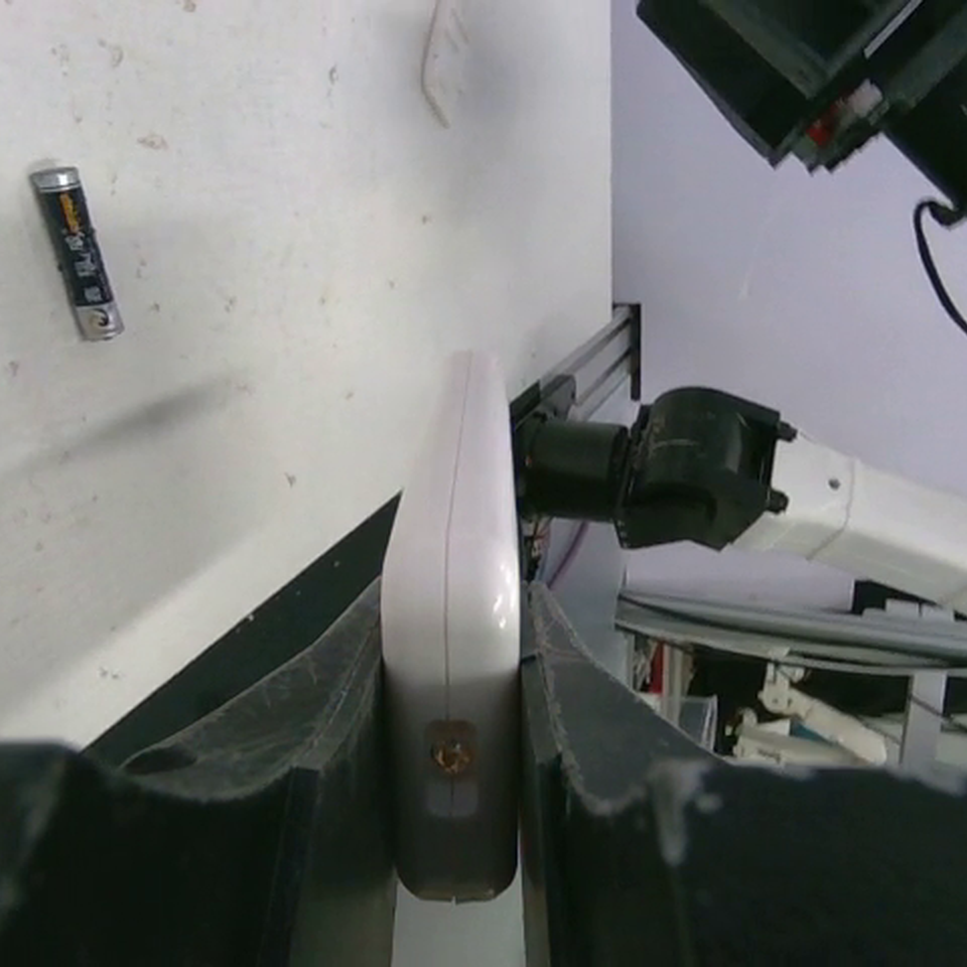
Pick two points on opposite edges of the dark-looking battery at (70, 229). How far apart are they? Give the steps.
Actual size ≈ 4.2 cm
Endpoints: (52, 169), (106, 340)
Size in the image = sqrt((106 - 52)^2 + (340 - 169)^2) = 179 px
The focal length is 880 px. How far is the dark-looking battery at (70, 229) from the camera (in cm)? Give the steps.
Depth = focal length * actual size / size in the image = 880 * 4.2 / 179 = 20.6 cm
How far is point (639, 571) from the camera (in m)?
0.882
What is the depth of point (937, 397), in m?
0.727
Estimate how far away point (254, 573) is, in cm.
30.9
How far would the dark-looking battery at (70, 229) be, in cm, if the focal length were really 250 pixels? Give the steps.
Depth = focal length * actual size / size in the image = 250 * 4.2 / 179 = 5.9 cm
